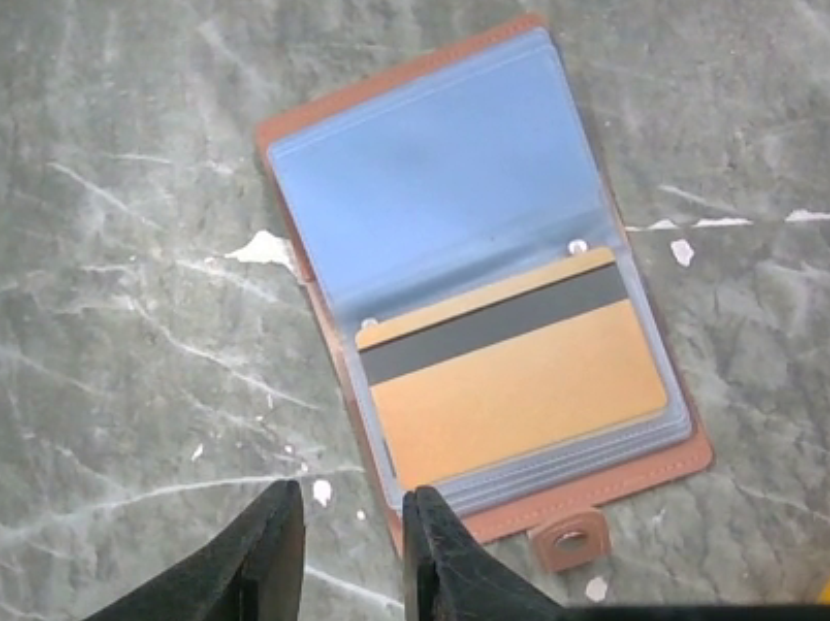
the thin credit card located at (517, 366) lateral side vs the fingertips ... Right
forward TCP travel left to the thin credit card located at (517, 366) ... 8.7 cm
